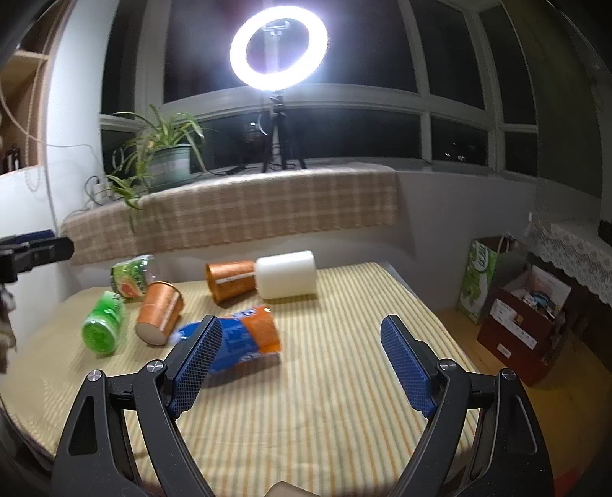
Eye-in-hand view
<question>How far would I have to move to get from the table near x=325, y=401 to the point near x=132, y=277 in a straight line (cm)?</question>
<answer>approx 39.5 cm</answer>
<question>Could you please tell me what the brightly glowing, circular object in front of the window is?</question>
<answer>It is a ring light mounted on a tripod stand.</answer>
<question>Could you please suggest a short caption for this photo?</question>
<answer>A robot gripper faces a striped tabletop with assorted items lying on it, in a room with a curved bay window.</answer>
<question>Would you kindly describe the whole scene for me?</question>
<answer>Two dark gripper fingers reach in from the bottom of the view over a table with a striped cover, where cups, a white cylinder, a green item and a blue and orange package are lying. Behind the table, a potted plant and a lit ring light stand on a ledge draped with checked cloth, in front of windows that look dark outside. Boxes and bags sit on the floor to the right.</answer>
